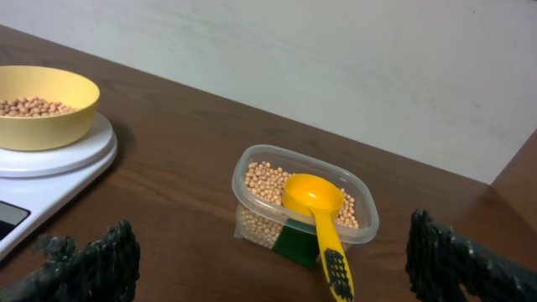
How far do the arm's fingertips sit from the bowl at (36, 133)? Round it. around 26 cm
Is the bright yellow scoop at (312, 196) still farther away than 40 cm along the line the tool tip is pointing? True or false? false
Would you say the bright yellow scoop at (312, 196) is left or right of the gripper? right
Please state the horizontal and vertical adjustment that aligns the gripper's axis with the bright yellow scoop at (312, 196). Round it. right: 5 cm; down: 10 cm
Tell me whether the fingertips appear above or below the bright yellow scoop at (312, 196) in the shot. below
